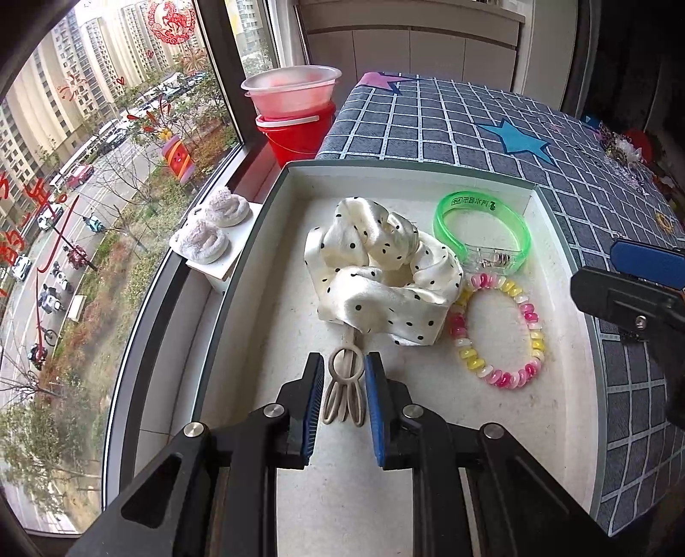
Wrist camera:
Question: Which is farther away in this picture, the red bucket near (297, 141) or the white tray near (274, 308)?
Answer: The farther one is the red bucket.

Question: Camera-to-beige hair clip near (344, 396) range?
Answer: Roughly 13.0 cm from the viewpoint.

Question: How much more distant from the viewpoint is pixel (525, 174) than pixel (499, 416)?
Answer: I'd say 10.8 cm.

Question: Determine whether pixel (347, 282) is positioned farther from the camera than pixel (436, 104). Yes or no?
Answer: no

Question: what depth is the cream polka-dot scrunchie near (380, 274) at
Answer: 11.7 cm, roughly.

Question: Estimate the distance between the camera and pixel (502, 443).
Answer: Depth: 5.8 cm.

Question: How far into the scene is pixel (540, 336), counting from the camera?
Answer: It's 13.3 cm away.

